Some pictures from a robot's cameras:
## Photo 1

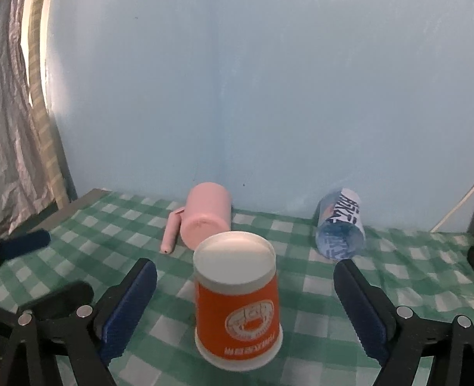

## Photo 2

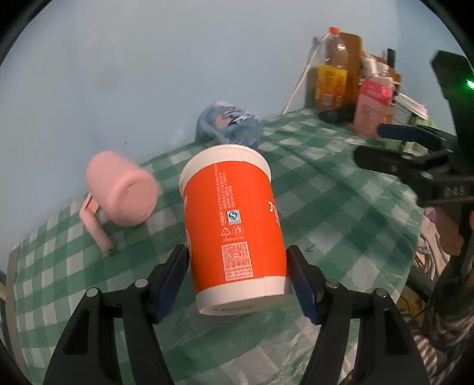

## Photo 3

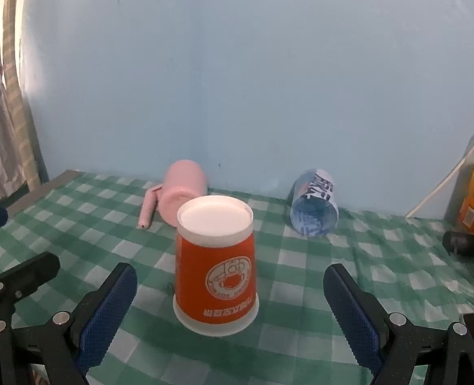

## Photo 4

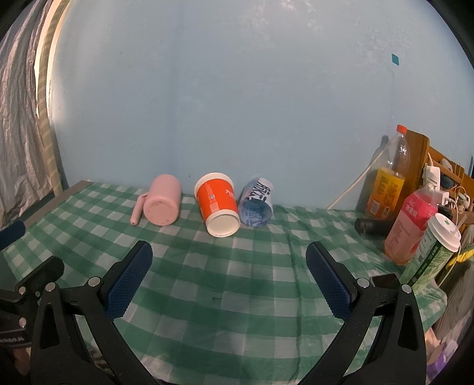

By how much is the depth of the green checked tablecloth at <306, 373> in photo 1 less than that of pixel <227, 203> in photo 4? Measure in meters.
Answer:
0.157
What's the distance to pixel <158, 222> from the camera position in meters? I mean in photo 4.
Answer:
0.335
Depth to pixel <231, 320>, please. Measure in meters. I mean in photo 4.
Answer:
0.185
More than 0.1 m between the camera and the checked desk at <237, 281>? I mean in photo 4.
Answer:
yes
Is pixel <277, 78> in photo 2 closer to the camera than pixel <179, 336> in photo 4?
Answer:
no
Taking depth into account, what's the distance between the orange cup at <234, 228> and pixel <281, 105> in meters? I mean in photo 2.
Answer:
0.427
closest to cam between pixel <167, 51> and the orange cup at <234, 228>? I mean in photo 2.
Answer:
orange cup at <234, 228>
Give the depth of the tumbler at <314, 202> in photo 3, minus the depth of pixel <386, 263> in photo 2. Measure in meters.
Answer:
0.181
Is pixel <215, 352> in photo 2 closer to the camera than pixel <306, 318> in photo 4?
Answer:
yes
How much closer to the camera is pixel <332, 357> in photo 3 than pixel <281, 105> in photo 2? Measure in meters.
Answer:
0.236
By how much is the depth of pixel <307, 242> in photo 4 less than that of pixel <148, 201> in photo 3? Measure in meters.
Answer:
0.062
